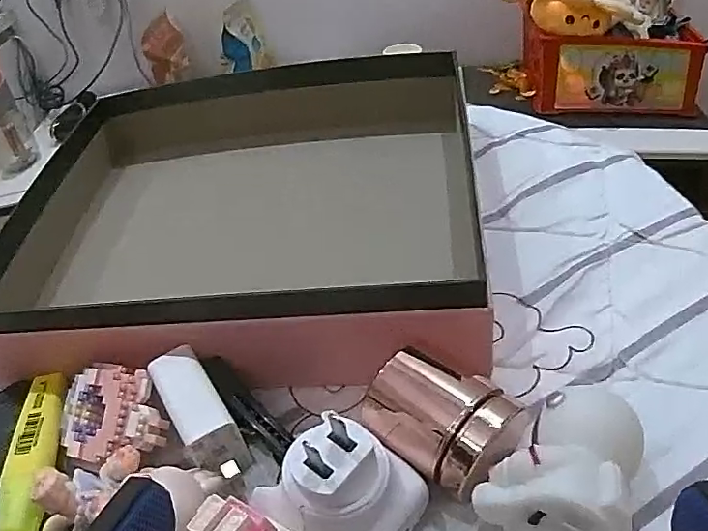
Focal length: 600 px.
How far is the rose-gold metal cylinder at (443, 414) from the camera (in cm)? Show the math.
Physical span ~ 3.9 cm
Edges: (411, 463), (469, 377)
Span in pixels = sqrt((469 - 411)**2 + (463 - 377)**2) = 104 px
Depth = focal length * physical span / span in pixels = 600 * 3.9 / 104 = 22.5 cm
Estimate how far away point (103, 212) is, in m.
0.380
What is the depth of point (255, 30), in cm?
107.4
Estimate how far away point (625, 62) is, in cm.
94.5
